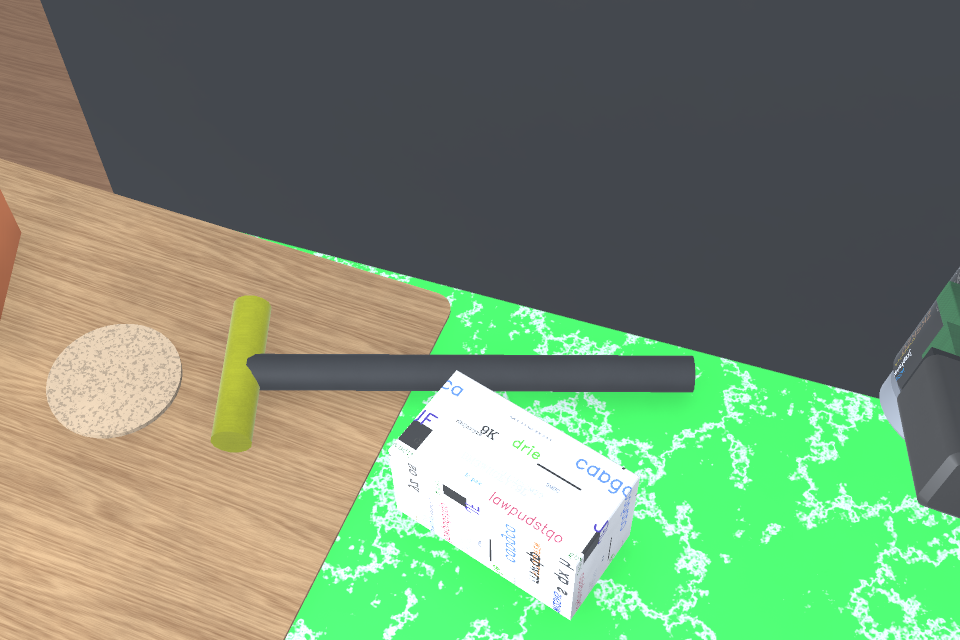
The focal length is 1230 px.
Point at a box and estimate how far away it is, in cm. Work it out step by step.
Position in the image: (513, 492)
Endpoints: (411, 423), (614, 554)
Apparent span = √((614 - 411)² + (554 - 423)²) = 242 px
Physical span ≈ 14.6 cm
Depth = focal length × physical span / apparent span = 1230 × 14.6 / 242 = 74.2 cm
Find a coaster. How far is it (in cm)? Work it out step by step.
Position in the image: (114, 381)
Endpoints: (51, 408), (177, 352)
Apparent span = √((177 - 51)² + (408 - 352)²) = 138 px
Physical span ≈ 9.1 cm
Depth = focal length × physical span / apparent span = 1230 × 9.1 / 138 = 81.1 cm
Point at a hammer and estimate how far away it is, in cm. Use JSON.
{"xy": [411, 373], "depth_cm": 82.0}
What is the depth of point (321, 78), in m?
1.281
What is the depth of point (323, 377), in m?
0.822
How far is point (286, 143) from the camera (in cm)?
138.4
